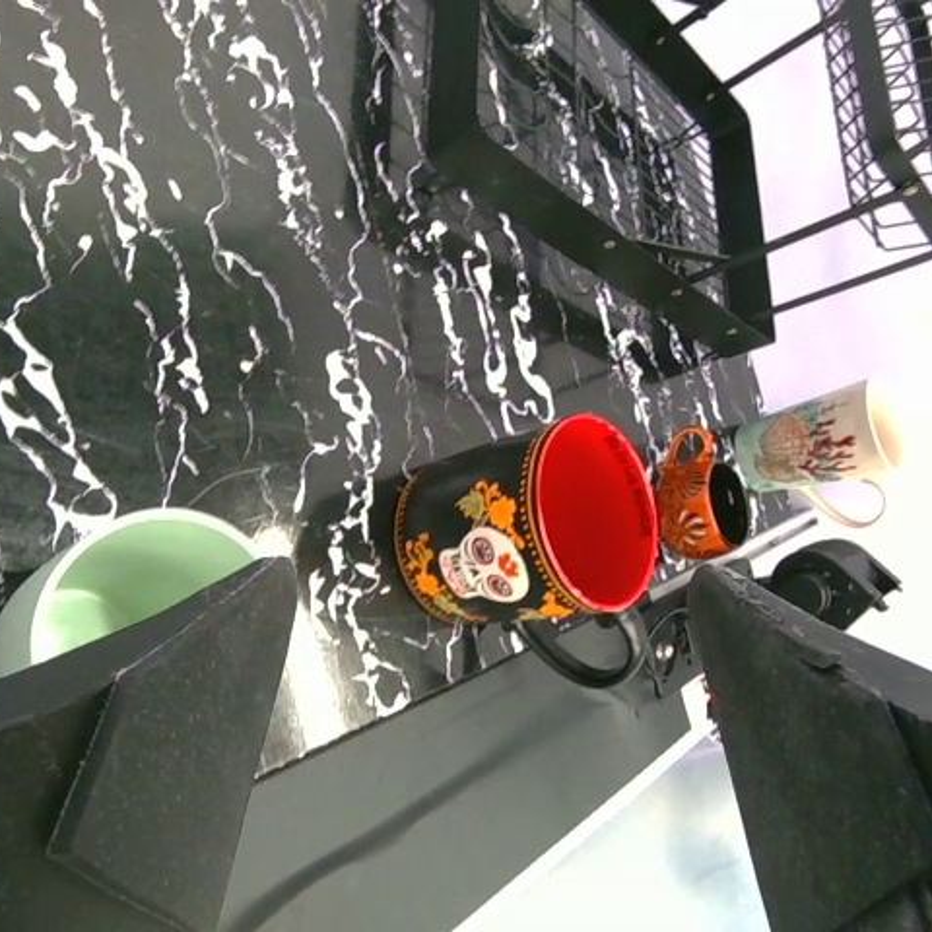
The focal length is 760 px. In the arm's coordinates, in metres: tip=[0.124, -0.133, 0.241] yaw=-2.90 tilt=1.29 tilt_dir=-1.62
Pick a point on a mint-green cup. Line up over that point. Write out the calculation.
Mint-green cup: at (146, 562)
Going straight down, the gripper lands at: (83, 639)
Offset right in the picture: about 0.000 m
Offset up in the picture: about 0.026 m
Picture right, in the arm's axes = (cos(yaw), sin(yaw)) = (cos(-2.90), sin(-2.90)) = (-0.971, -0.239)
Picture up, in the arm's axes = (-sin(yaw), cos(yaw)) = (0.239, -0.971)
Move = offset right * picture right + offset up * picture up = 0.000 * (-0.971, -0.239) + 0.026 * (0.239, -0.971) = (0.006, -0.025) m
Goal = tip + move = (0.124, -0.133) + (0.006, -0.025) = (0.130, -0.158) m
Length of the move = sqrt(0.006^2 + (-0.025)^2) = 0.026 m
Lined up before moving (within 0.02 m)? 0.026 >= 0.02, so no
